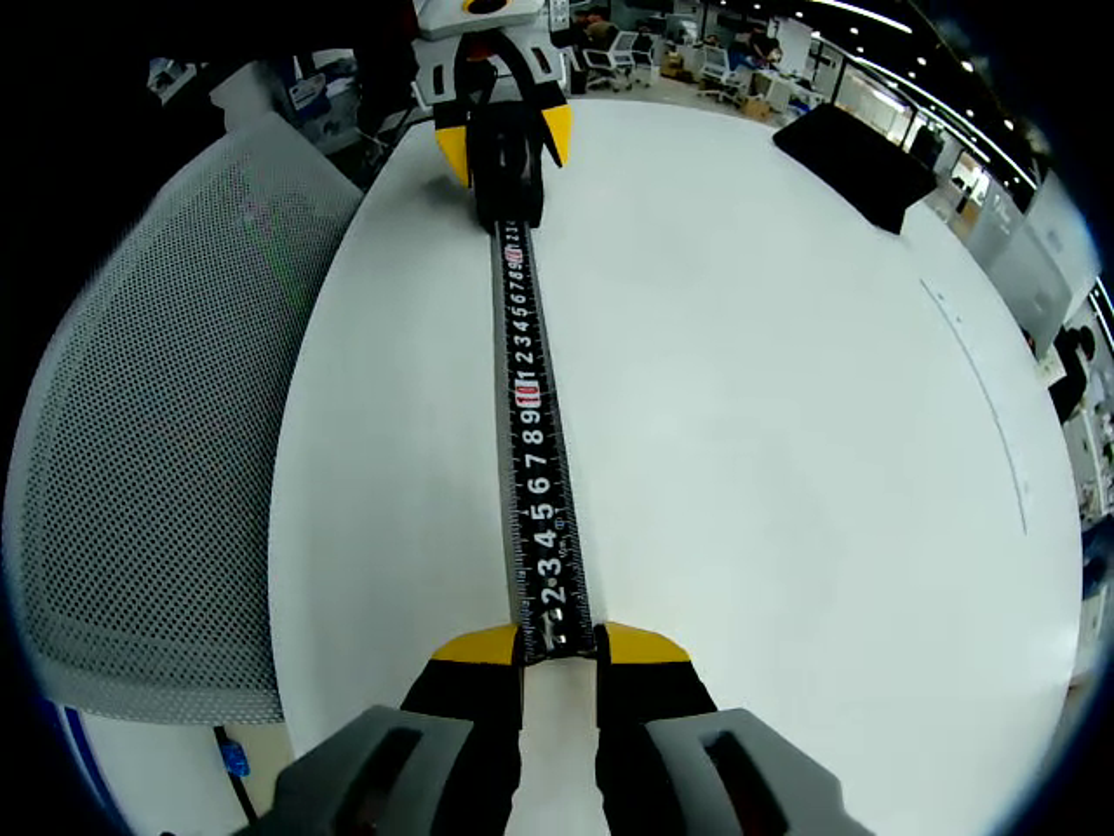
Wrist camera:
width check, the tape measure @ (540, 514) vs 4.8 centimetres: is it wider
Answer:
Nope
